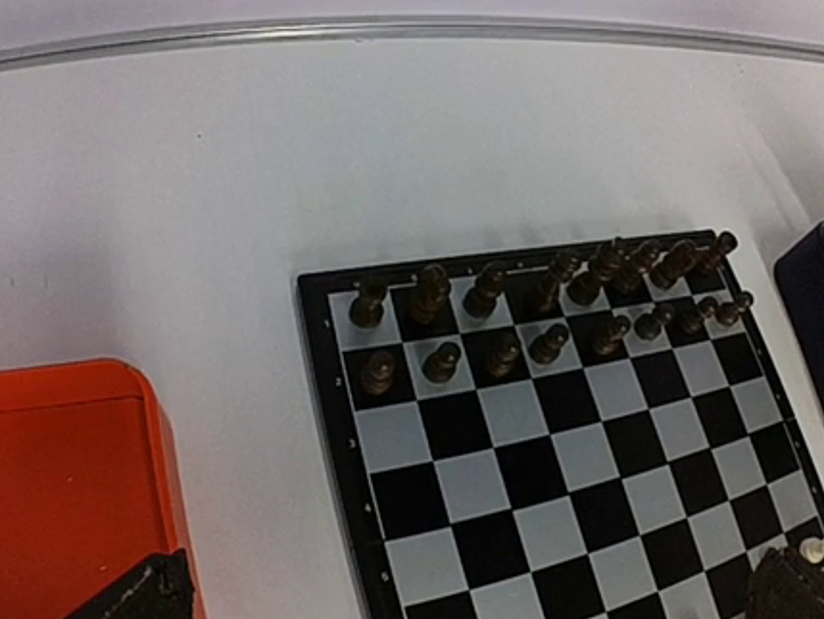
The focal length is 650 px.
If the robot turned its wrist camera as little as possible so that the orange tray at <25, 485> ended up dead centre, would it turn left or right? left
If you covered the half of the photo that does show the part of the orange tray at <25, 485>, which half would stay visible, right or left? right
